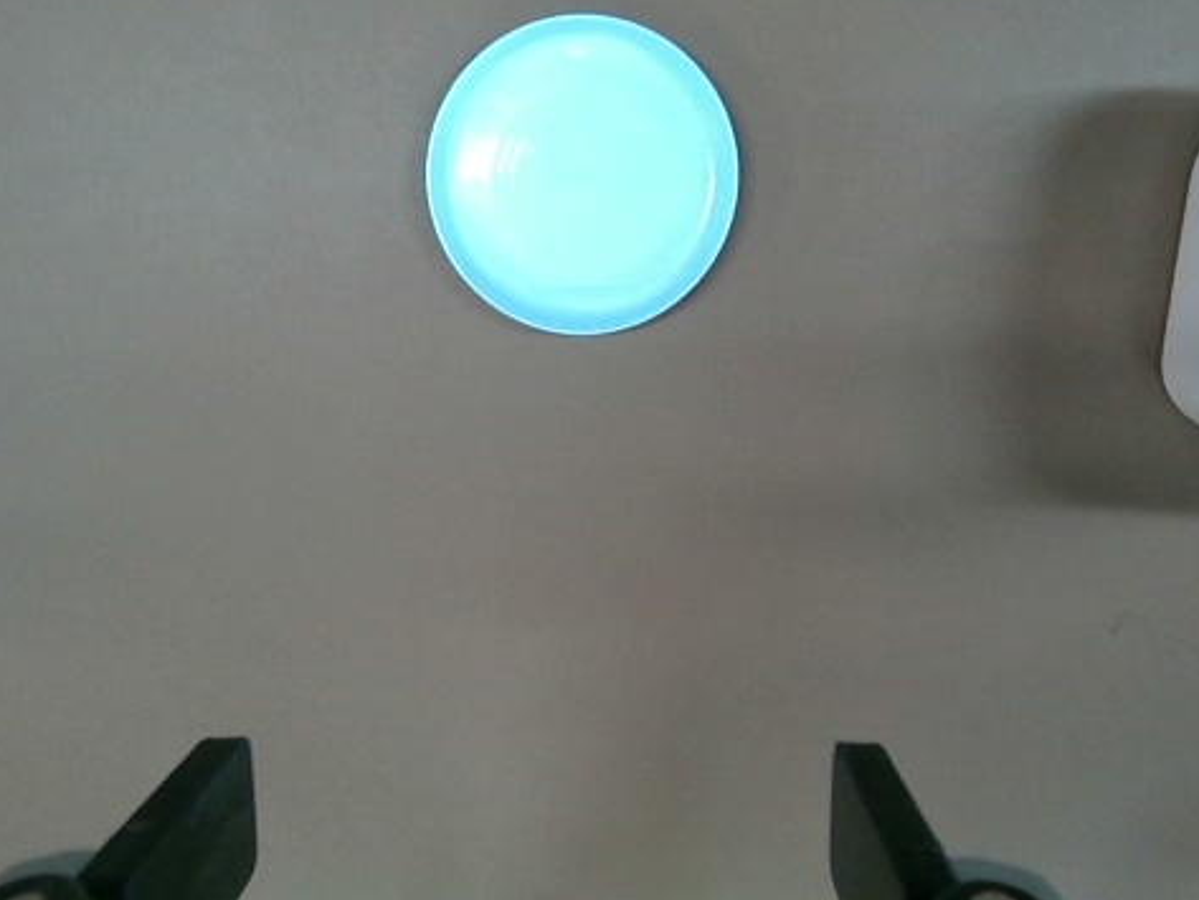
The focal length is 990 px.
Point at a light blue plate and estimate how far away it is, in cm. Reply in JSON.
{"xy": [581, 155], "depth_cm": 59.1}
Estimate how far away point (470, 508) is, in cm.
64.4
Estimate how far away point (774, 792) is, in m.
0.679
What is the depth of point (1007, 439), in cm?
62.6
